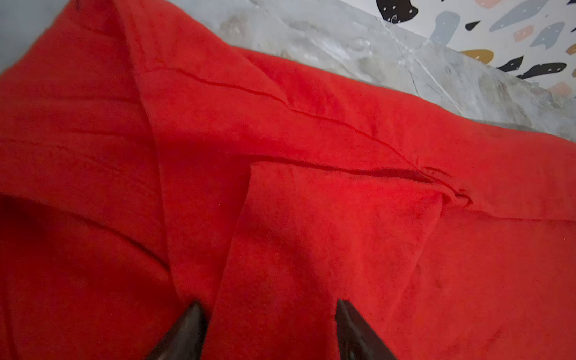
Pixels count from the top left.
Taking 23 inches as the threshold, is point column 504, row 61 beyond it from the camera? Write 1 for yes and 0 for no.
0
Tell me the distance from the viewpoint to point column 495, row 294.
approximately 6.9 inches
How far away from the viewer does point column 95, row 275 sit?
approximately 3.1 inches
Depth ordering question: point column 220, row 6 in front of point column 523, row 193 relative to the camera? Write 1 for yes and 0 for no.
1
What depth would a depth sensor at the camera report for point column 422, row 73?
approximately 8.6 inches
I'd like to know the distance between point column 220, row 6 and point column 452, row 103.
approximately 8.3 inches
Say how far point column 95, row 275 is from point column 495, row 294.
approximately 9.3 inches
